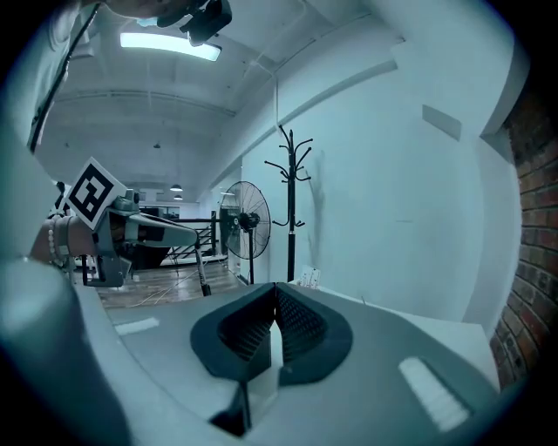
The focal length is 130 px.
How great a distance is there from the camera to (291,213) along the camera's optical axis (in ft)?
2.839

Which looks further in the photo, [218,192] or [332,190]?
[218,192]

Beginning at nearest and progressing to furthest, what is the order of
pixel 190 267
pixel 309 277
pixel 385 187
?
1. pixel 309 277
2. pixel 385 187
3. pixel 190 267

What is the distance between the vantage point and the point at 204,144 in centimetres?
316.2

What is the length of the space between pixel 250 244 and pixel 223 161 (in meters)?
2.105

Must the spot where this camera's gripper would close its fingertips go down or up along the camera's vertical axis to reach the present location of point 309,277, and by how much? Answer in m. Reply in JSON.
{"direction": "down", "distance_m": 0.161}

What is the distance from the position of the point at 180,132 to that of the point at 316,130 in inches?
137.29

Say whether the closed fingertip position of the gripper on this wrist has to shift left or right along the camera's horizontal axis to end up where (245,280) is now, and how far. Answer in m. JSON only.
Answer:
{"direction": "left", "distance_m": 0.471}

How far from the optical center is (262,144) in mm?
1521

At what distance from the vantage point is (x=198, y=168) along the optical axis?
4.047 metres

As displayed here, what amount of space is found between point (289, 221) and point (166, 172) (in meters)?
5.160

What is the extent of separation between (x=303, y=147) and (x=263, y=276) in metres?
1.419

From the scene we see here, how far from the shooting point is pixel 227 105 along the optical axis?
6.362ft

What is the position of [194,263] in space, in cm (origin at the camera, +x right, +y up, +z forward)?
(-179.8, -94.2, 258.7)

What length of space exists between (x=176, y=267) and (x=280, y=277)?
2365 millimetres

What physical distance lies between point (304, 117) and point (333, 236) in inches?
42.00

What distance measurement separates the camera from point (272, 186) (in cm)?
136.1

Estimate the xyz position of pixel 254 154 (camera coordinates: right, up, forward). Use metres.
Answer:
(-0.298, 0.923, 1.691)

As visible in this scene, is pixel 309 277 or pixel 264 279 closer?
pixel 309 277

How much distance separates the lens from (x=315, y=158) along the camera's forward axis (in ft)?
3.089

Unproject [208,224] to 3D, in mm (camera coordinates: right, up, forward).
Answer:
(-1911, -87, 3521)

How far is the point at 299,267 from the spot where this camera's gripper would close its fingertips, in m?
1.050

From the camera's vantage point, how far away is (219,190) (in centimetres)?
367.2

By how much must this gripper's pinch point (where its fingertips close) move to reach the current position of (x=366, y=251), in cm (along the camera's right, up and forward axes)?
(53.2, -12.1, 55.6)

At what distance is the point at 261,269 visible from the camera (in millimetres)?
1537

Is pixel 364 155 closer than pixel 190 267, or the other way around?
pixel 364 155

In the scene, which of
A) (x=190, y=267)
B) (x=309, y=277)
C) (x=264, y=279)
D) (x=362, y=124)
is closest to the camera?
(x=309, y=277)
